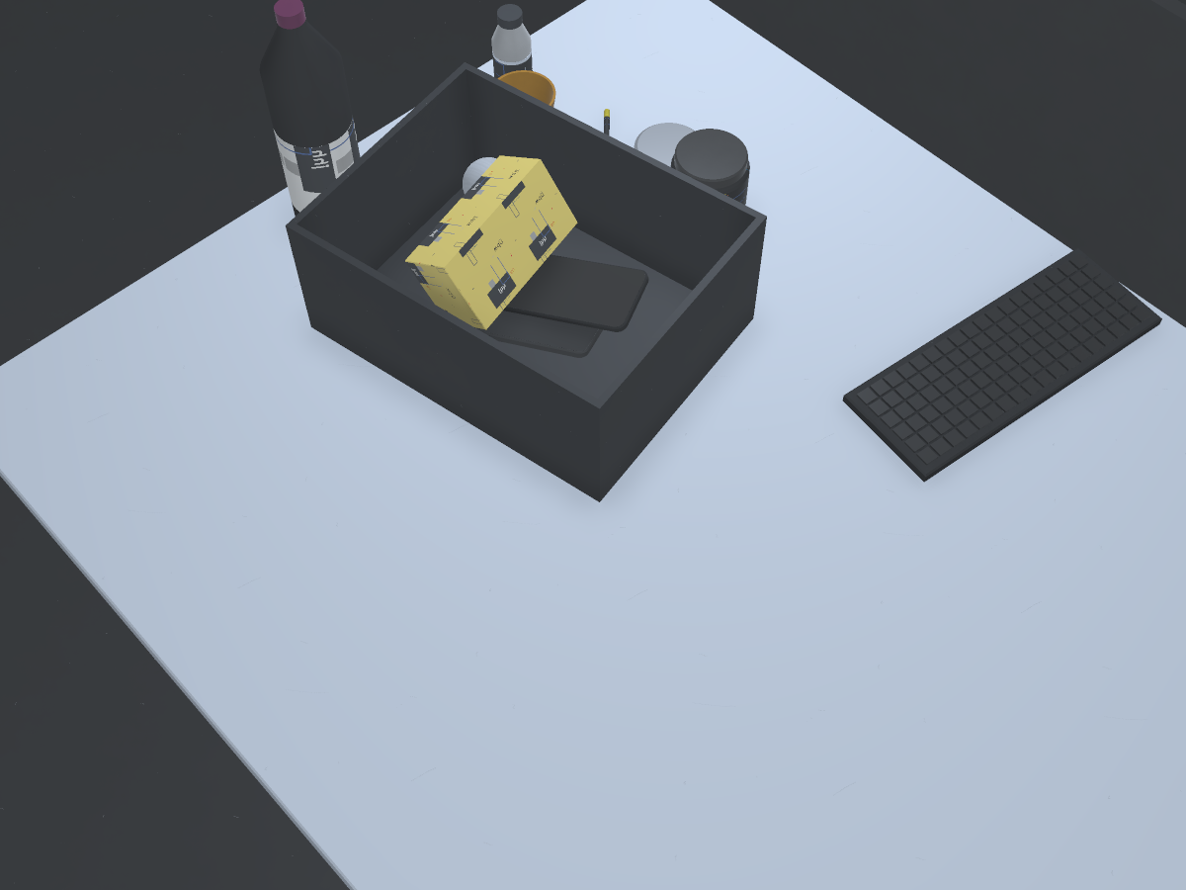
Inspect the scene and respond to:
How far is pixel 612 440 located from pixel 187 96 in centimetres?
193.7

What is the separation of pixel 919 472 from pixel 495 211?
517mm

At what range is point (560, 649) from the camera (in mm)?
1497

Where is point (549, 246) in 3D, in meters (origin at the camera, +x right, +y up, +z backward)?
(-0.046, 0.206, -1.581)

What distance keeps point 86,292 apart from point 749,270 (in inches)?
64.56

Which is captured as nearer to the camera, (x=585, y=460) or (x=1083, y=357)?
(x=585, y=460)

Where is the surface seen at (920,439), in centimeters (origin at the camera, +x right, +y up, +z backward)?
(34.7, 0.6, -161.2)

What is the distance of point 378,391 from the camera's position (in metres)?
1.671

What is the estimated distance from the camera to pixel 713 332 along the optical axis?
64.03 inches

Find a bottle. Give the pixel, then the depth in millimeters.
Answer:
[307, 105], 1611 millimeters

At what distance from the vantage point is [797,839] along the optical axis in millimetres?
1390

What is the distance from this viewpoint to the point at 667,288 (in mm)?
1746

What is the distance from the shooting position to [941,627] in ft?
4.948

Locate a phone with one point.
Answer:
(581, 293)

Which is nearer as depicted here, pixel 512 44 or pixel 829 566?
pixel 829 566

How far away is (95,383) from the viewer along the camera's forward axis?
1678mm

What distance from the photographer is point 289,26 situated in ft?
5.112

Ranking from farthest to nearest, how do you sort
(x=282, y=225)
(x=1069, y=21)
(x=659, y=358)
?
(x=282, y=225) → (x=1069, y=21) → (x=659, y=358)

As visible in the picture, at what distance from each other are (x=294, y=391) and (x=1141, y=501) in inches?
35.85
